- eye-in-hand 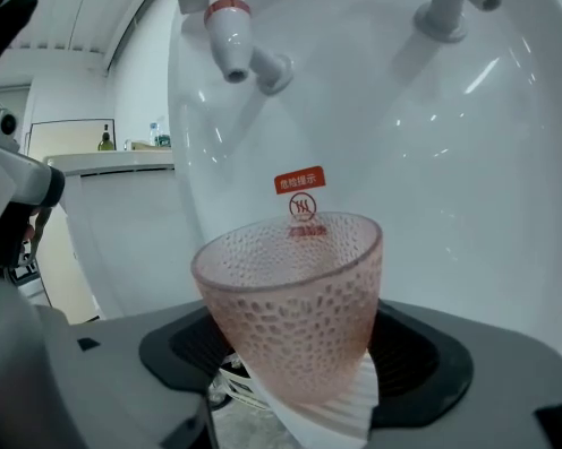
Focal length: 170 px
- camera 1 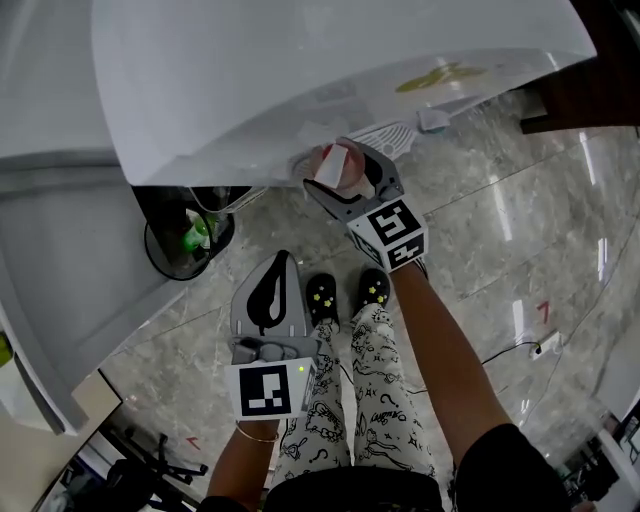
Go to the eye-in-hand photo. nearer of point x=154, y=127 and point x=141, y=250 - point x=141, y=250
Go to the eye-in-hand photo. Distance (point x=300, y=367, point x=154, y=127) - 90 cm
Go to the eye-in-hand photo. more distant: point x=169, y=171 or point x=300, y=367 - point x=169, y=171
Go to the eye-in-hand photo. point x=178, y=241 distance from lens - 57 cm
